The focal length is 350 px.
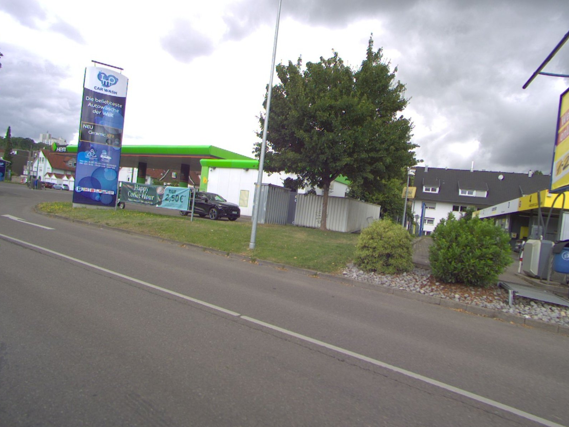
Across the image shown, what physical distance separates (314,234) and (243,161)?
14099mm

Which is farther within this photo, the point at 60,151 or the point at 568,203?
the point at 60,151

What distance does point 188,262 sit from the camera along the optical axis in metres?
9.07

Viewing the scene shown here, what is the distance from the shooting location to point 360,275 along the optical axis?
882 centimetres

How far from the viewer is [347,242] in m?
13.5

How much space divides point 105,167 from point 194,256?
1273 centimetres

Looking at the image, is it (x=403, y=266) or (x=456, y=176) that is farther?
(x=456, y=176)

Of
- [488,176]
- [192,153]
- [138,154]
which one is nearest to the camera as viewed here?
[192,153]

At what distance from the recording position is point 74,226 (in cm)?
1447

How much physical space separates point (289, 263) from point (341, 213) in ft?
32.1

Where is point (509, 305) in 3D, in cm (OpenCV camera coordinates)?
(460, 182, 696)

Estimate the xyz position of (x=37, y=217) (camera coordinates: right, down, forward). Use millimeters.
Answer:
(-10927, 195, 16009)

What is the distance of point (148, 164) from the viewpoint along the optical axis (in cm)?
4320

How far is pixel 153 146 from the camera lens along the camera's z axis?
33.6m

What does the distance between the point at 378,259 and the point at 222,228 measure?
23.1 ft

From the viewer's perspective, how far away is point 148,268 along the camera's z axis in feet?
25.9

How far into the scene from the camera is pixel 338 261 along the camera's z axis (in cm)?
1016

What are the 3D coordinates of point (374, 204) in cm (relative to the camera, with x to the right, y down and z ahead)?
(566, -54, 2184)

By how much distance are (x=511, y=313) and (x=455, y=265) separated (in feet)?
4.70

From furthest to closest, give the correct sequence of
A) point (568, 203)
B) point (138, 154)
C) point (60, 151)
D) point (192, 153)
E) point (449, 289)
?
point (60, 151) → point (138, 154) → point (192, 153) → point (568, 203) → point (449, 289)

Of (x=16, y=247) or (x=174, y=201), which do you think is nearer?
(x=16, y=247)

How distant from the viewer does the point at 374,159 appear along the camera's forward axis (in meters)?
14.6

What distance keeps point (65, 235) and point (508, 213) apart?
2542cm
